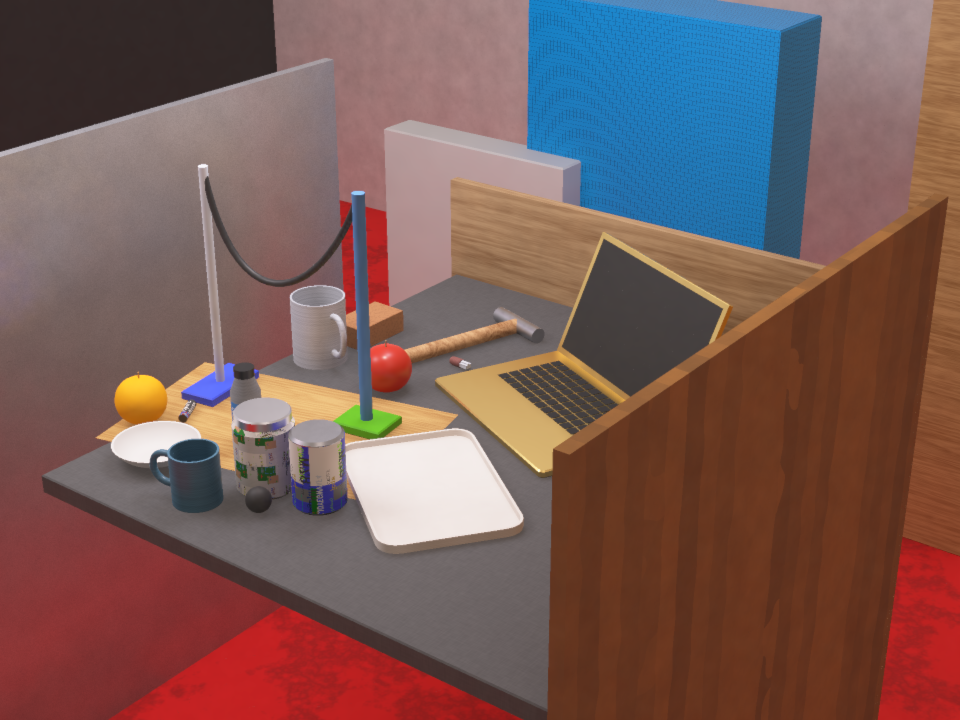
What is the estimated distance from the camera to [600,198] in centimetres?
342.5

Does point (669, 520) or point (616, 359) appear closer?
point (669, 520)

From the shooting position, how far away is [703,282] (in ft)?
8.128

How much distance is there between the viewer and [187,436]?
7.216 feet

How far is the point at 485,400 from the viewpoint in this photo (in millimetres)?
2310

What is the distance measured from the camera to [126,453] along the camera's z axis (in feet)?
7.109

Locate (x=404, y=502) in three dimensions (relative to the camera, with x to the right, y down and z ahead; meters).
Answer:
(-0.102, 0.192, 2.052)

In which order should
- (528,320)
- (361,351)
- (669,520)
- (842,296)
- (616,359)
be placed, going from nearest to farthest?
(669,520)
(842,296)
(361,351)
(616,359)
(528,320)

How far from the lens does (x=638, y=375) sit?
229.3cm

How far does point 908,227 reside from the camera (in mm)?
2093

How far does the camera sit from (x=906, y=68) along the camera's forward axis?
13.244 ft

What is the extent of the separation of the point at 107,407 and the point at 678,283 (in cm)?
101.4

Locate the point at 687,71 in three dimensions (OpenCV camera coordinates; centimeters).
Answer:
(43.3, -60.2, 317.7)

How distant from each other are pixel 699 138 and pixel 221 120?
1076 mm

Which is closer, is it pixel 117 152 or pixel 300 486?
pixel 300 486

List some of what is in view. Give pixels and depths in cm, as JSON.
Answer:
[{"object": "can", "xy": [318, 467], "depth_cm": 199.2}, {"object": "jar", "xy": [262, 445], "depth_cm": 202.2}]

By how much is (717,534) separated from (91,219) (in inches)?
47.16

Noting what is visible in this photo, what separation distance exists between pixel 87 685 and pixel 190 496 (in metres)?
0.884
